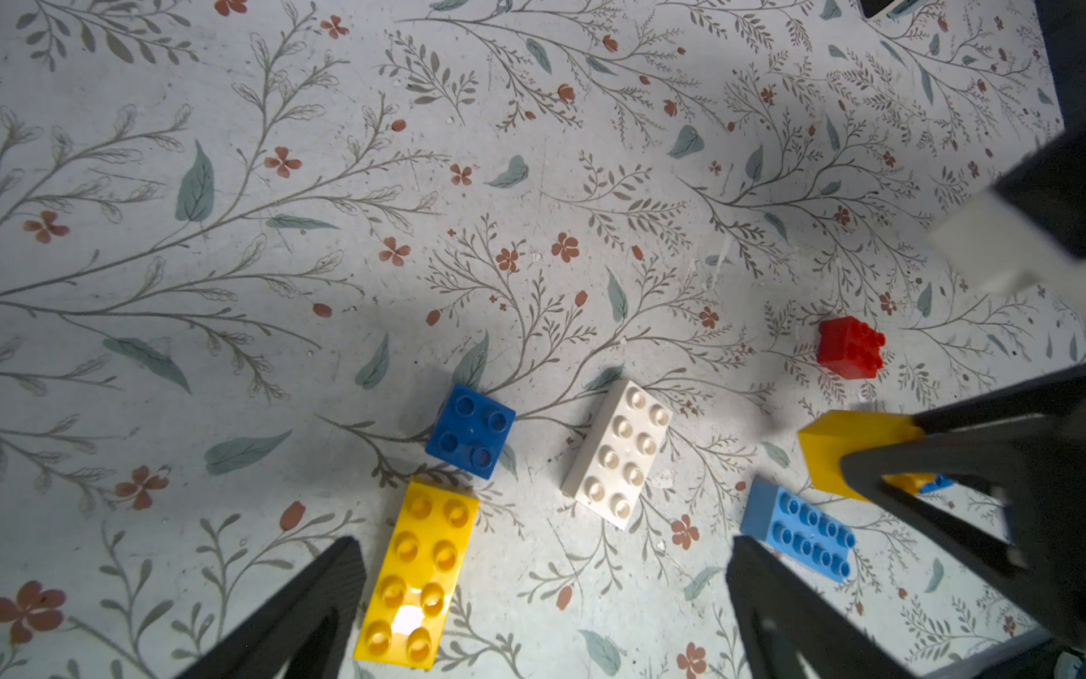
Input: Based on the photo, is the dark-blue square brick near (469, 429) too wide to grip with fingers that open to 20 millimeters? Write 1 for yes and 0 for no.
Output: 1
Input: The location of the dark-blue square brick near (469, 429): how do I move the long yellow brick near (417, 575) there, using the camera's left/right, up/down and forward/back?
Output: 19 millimeters to the right / 54 millimeters up / 13 millimeters forward
